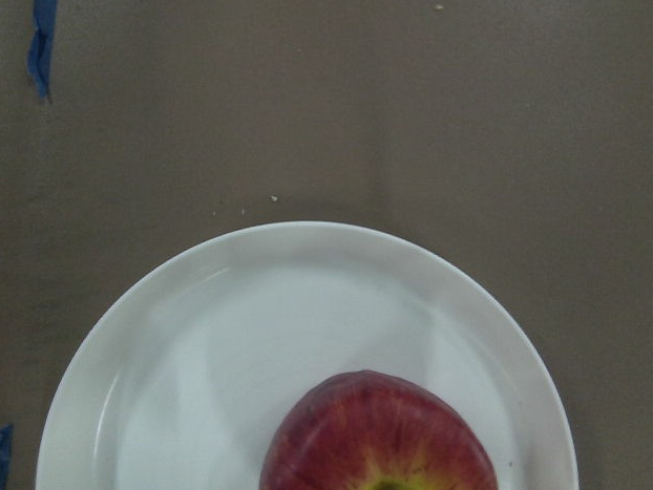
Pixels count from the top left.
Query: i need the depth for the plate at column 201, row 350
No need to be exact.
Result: 18 centimeters
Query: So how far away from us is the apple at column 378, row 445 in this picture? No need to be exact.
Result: 13 centimeters
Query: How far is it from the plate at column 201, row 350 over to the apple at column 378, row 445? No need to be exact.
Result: 8 centimeters
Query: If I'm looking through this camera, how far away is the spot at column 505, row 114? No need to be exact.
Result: 19 centimeters
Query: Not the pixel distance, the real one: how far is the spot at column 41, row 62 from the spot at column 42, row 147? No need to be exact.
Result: 4 centimeters
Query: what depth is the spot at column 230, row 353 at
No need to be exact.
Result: 18 centimeters
